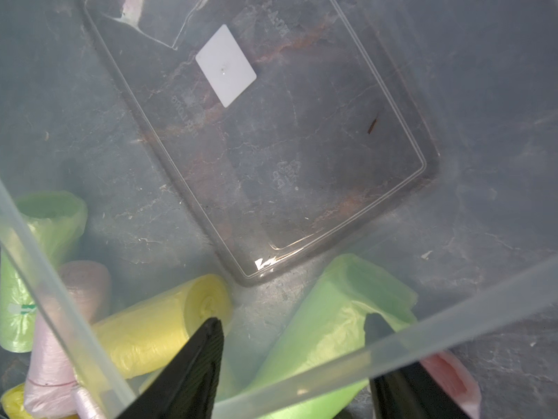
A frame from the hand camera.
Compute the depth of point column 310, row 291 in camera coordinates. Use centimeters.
Approx. 16.8 centimeters.
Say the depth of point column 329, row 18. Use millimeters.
Approx. 135 millimeters.
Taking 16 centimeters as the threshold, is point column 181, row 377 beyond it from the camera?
No.
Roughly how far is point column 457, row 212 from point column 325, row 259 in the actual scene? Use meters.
Approx. 0.084 meters.
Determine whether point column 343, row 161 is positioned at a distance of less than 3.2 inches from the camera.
No.
